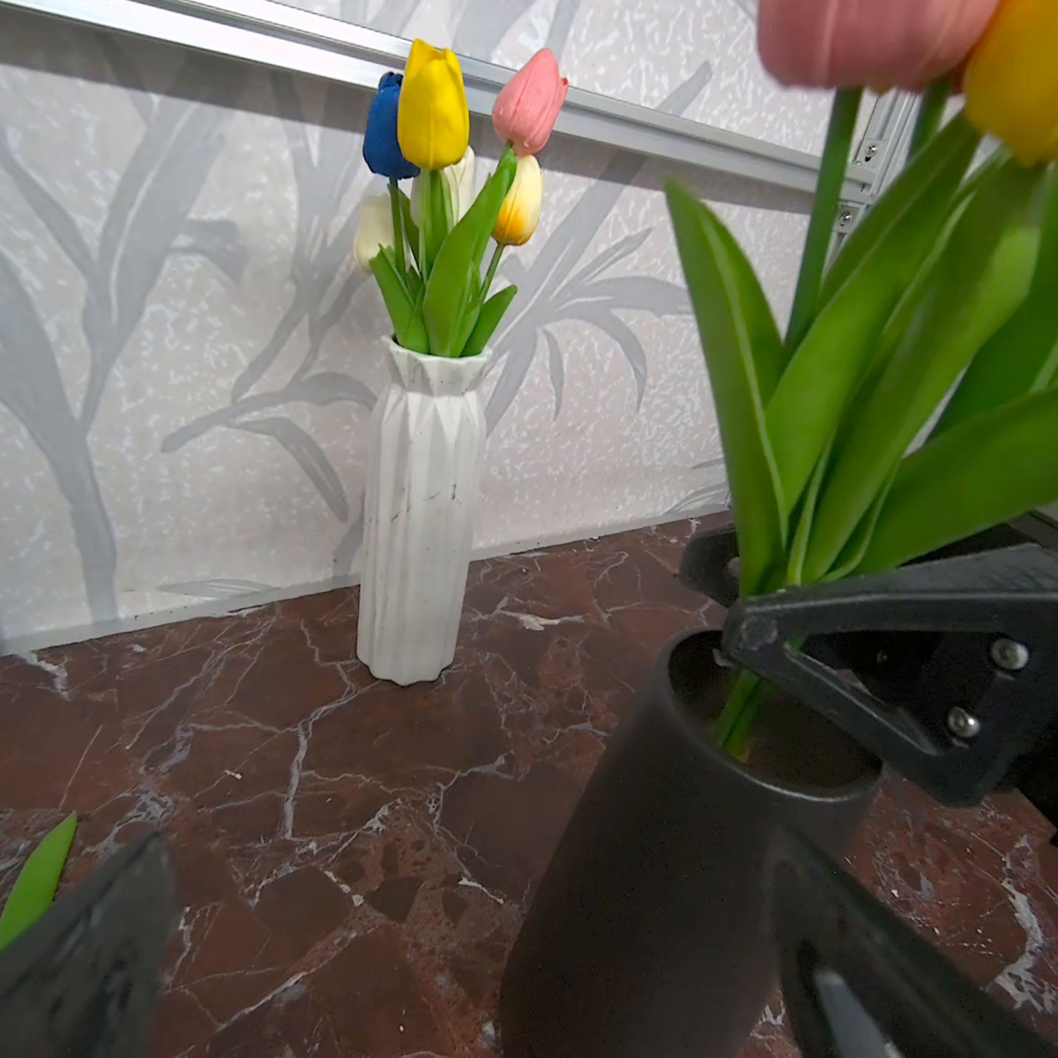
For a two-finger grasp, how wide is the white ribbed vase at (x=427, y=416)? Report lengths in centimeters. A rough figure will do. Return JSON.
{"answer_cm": 8}

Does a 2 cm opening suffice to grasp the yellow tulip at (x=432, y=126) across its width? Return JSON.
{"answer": false}

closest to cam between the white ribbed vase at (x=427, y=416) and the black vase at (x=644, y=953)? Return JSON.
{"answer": "black vase"}

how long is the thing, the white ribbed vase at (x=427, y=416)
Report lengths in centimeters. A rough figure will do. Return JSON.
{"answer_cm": 24}

